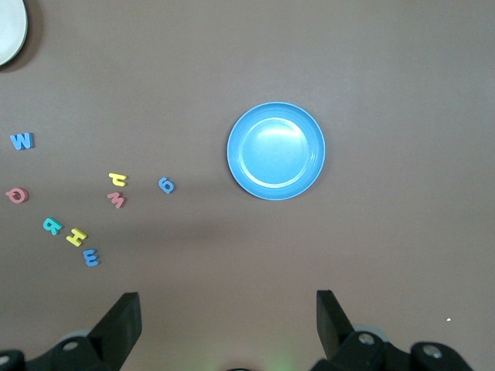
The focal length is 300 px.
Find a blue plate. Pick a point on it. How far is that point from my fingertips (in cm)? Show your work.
Where the fingertips would meet: at (229, 295), depth ≈ 16.4 cm
Blue plate: at (275, 146), depth ≈ 61.7 cm
Ahead = object depth − fingertip depth = 61.7 − 16.4 = 45.3 cm
Right of the fingertips ≈ 6.6 cm
Down from the fingertips ≈ -14.3 cm
Total distance = √(ahead² + right² + down²) = √(45.3² + 6.6² + (-14.3)²) = 48.0 cm
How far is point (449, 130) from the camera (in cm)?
62.0
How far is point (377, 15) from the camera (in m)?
0.583
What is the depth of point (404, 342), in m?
0.699
